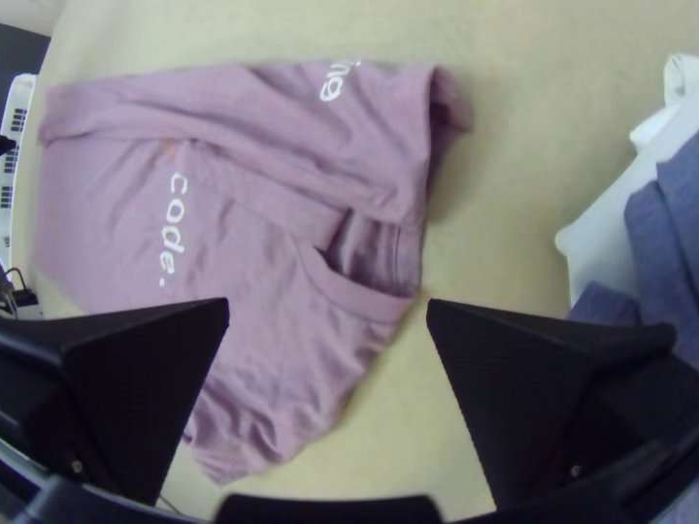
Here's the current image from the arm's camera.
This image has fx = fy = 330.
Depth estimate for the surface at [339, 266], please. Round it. Its depth is about 8 inches.
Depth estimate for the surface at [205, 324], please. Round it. Its depth is about 4 inches.
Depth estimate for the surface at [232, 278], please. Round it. Its depth is about 9 inches.
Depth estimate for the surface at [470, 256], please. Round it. Its depth is about 7 inches.
